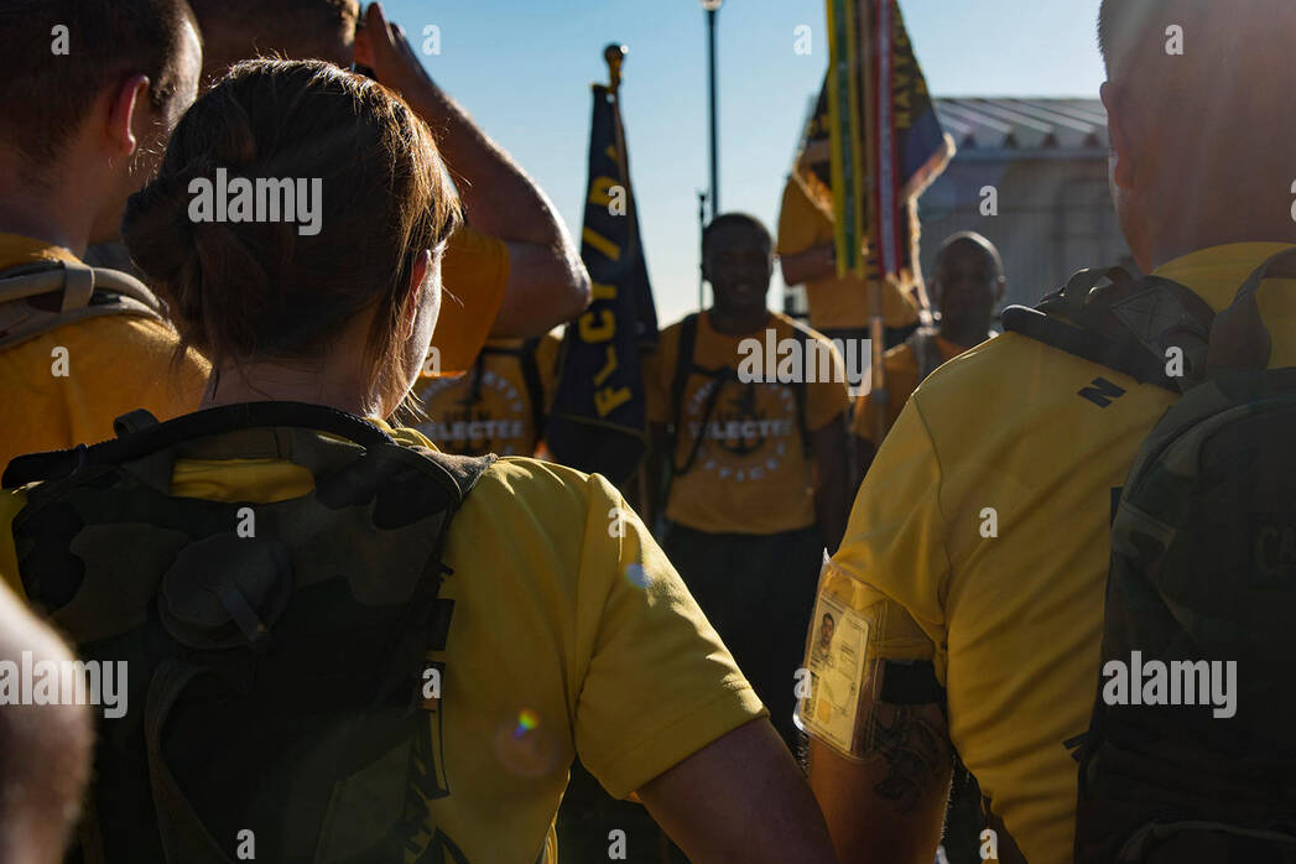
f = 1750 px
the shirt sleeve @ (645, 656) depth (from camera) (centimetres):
126
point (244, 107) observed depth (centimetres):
126
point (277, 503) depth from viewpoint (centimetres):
121
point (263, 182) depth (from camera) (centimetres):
125
